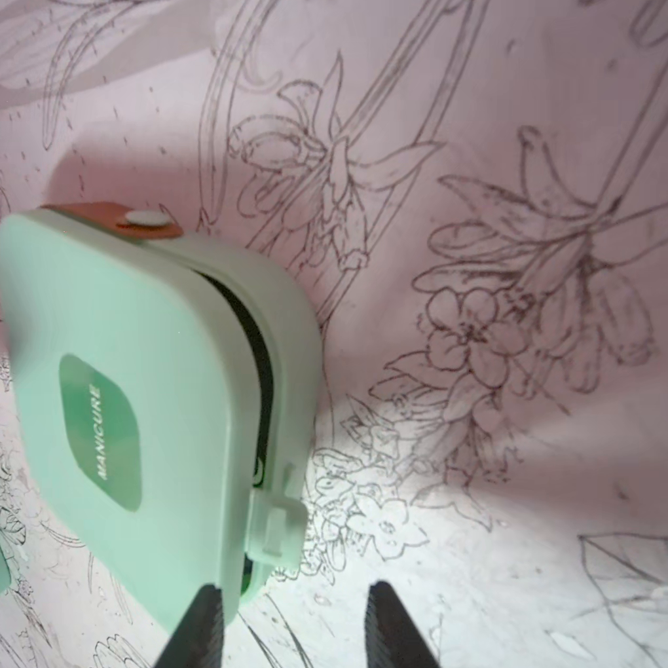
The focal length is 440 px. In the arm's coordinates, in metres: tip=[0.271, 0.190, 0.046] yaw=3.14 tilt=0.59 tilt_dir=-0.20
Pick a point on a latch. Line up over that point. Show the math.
Latch: pixel (273, 519)
Spot straight below the gripper: (370, 510)
Gap right in the picture ≈ -0.014 m
Gap up in the picture ≈ 0.010 m, ignoring height (the point only appears below the landing spot because of the viewpoint)
Picture right, in the arm's axes = (cos(yaw), sin(yaw)) = (cos(3.14), sin(3.14)) = (-1.000, 0.002)
Picture up, in the arm's axes = (-sin(yaw), cos(yaw)) = (-0.002, -1.000)
Move = gap right · picture right + gap up · picture up = -0.014 · (-1.000, 0.002) + 0.010 · (-0.002, -1.000) = (0.014, -0.010) m
Target = tip + move = (0.271, 0.190) + (0.014, -0.010) = (0.285, 0.180) m
Length of the move = √(0.014² + (-0.010)²) = 0.017 m
Lined up to begin with (within 0.02 m)? 0.017 < 0.02, so yes
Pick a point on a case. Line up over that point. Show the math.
Case: pixel (138, 356)
Spot straight below the gripper: (370, 510)
Gap right in the picture ≈ -0.049 m
Gap up in the picture ≈ 0.044 m
Picture right, in the arm's axes = (cos(yaw), sin(yaw)) = (cos(3.14), sin(3.14)) = (-1.000, 0.002)
Picture up, in the arm's axes = (-sin(yaw), cos(yaw)) = (-0.002, -1.000)
Move = gap right · picture right + gap up · picture up = -0.049 · (-1.000, 0.002) + 0.044 · (-0.002, -1.000) = (0.049, -0.044) m
Target = tip + move = (0.271, 0.190) + (0.049, -0.044) = (0.320, 0.146) m
Length of the move = √(0.049² + (-0.044)²) = 0.066 m
Lined up to begin with (within 0.02 m)? 0.066 ≥ 0.02, so no
